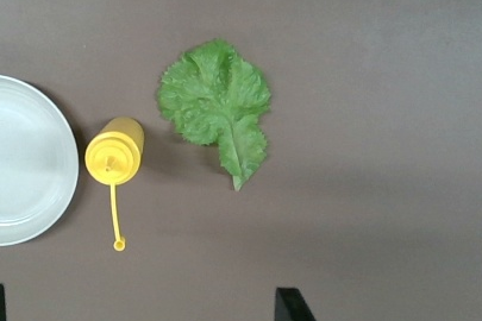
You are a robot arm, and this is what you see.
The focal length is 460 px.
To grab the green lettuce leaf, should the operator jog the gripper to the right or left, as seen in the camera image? Right.
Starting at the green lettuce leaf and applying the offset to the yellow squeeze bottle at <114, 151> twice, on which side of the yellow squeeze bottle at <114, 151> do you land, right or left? Left.
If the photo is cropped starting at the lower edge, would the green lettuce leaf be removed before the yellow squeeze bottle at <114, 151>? No.
